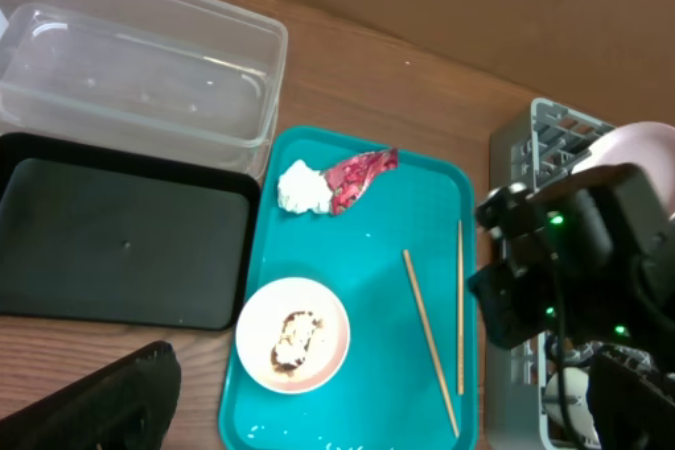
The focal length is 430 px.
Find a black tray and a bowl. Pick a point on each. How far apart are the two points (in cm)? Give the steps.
Black tray: at (107, 231), depth ≈ 46.8 cm
Bowl: at (288, 296), depth ≈ 48.5 cm
Gap across the image ≈ 21.0 cm
Depth gap = 48.5 − 46.8 = 1.7 cm
Total distance = √(gap across the image² + depth gap²) = √(21.0² + 1.7²) = 21.1 cm
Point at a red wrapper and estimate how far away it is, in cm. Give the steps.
Pixel: (350, 174)
Edge pixels: (347, 159), (367, 185)
Size in the image = √((367 − 347)² + (185 − 159)²) = 33 px
Actual size ≈ 4.3 cm
Depth = focal length × actual size / size in the image = 430 × 4.3 / 33 = 56.0 cm
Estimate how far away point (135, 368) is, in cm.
7.9
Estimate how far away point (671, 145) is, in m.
0.640
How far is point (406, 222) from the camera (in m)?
0.609
